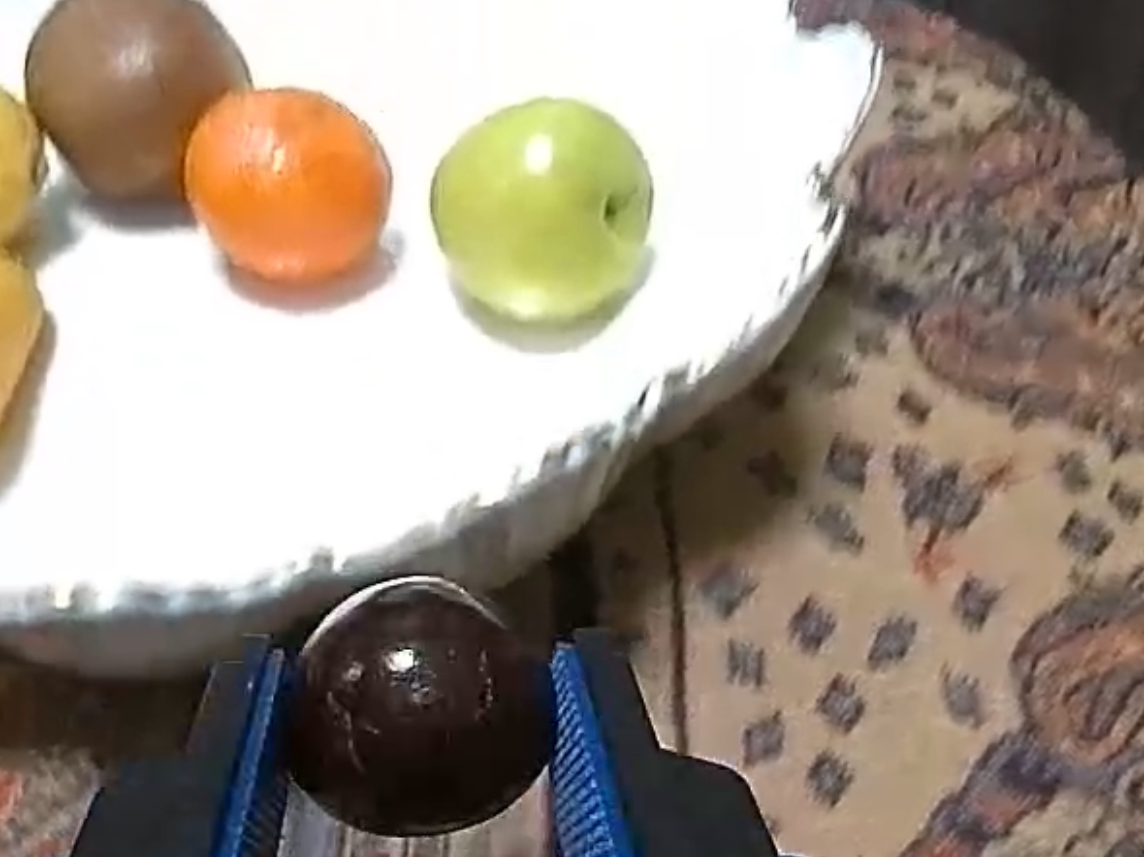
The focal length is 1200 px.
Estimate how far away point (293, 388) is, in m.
0.261
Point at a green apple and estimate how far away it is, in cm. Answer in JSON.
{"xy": [545, 208], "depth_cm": 23.9}
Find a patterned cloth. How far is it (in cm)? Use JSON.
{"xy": [1079, 572], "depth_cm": 21.0}
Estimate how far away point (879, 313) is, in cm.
26.8
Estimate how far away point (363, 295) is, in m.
0.277
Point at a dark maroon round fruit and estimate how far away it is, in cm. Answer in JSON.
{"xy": [419, 712], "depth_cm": 10.9}
